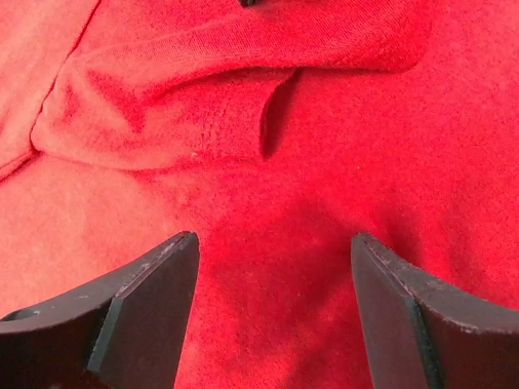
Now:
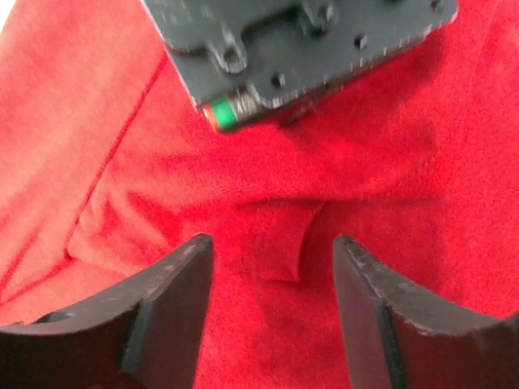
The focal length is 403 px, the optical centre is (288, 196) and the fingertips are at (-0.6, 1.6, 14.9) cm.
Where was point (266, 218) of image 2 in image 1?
[229, 92]
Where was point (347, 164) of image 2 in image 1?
[311, 31]
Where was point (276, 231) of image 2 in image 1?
[239, 105]
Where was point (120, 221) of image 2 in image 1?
[82, 105]
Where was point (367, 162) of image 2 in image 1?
[332, 27]
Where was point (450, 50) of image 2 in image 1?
out of view
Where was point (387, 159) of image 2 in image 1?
[352, 21]
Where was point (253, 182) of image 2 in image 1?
[215, 52]
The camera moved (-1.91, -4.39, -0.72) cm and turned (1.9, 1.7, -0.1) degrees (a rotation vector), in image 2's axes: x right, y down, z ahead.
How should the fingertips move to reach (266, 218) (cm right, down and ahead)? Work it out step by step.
In image 1: (229, 92)
Lens distortion: small
Without the rotation = (229, 92) rotated by (-1.9, -1.7, 0.1) degrees = (217, 106)
Disparity in y = 106 − 218 = -112 px
Pixels from centre = 106 − 196 = -90 px
Depth = (focal length × move down − pixels from centre × move ahead) ÷ disparity = (403 × (-4.39) − (-90) × (-0.72)) ÷ (-112) = (-1769.17 − 64.8) ÷ (-112) = -1833.97 ÷ (-112) = 16.4 cm
Right of the camera = (x − centre x) × depth ÷ focal length = (266 − 288) × 16.4 ÷ 403 = -0.9 cm
Down from the camera = (y − centre y) × depth ÷ focal length = (218 − 196) × 16.4 ÷ 403 = 0.9 cm
Offset = (right, down, depth) − fingertips = (-0.9, 0.9, 16.4) − (-0.6, 1.6, 14.9) = (-0.3, -0.7, 1.5) cm
Between the fingers? maybe
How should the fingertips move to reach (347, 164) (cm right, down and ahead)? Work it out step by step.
In image 1: (311, 31)
Lens distortion: small
Without the rotation = (311, 31) rotated by (-1.9, -1.7, 0.1) degrees = (299, 47)
Disparity in y = 47 − 164 = -117 px
Pixels from centre = 47 − 196 = -149 px
Depth = (focal length × move down − pixels from centre × move ahead) ÷ disparity = (403 × (-4.39) − (-149) × (-0.72)) ÷ (-117) = (-1769.17 − 107.28) ÷ (-117) = -1876.45 ÷ (-117) = 16.0 cm
Right of the camera = (x − centre x) × depth ÷ focal length = (347 − 288) × 16.0 ÷ 403 = 2.3 cm
Down from the camera = (y − centre y) × depth ÷ focal length = (164 − 196) × 16.0 ÷ 403 = -1.3 cm
Offset = (right, down, depth) − fingertips = (2.3, -1.3, 16.0) − (-0.6, 1.6, 14.9) = (2.9, -2.9, 1.1) cm
Between the fingers? no
